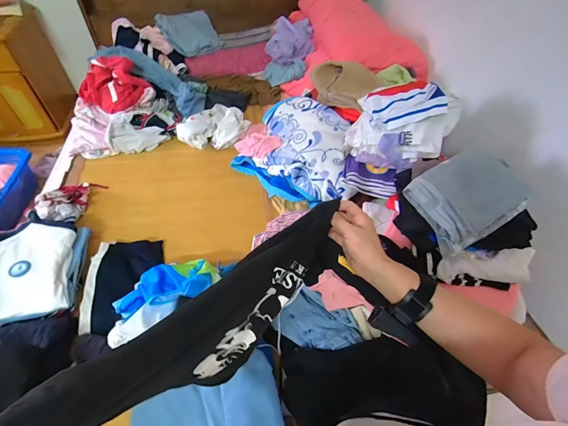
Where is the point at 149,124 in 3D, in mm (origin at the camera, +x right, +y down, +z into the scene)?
(-562, -370, 1248)

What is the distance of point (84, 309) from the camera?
2.530 feet

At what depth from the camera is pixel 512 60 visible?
0.79m

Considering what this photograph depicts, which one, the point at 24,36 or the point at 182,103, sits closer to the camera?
the point at 182,103

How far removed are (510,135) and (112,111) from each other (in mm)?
1558

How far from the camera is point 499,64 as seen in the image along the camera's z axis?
2.831ft

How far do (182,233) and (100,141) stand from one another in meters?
0.58

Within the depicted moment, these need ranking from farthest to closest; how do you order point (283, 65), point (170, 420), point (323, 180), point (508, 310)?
point (283, 65) > point (323, 180) > point (508, 310) > point (170, 420)

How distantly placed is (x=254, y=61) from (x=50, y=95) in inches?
49.83

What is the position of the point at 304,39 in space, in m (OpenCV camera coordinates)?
(0.102, -0.860, 1.481)

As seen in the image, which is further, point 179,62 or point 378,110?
point 179,62

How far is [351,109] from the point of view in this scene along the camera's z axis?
1016 millimetres

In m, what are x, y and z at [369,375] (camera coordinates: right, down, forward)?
(0.188, 0.357, 0.655)

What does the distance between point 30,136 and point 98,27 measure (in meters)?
0.81

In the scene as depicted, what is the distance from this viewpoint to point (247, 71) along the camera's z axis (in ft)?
5.19

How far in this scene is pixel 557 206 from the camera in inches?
29.01

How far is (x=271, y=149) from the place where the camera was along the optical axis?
1.11m

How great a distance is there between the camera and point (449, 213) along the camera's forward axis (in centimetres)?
69.9

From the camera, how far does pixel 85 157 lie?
3.843 ft

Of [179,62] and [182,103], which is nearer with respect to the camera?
[182,103]

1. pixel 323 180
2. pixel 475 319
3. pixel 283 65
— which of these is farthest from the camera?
pixel 283 65

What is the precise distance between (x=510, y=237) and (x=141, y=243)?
103.4cm

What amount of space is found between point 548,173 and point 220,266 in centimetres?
102.0
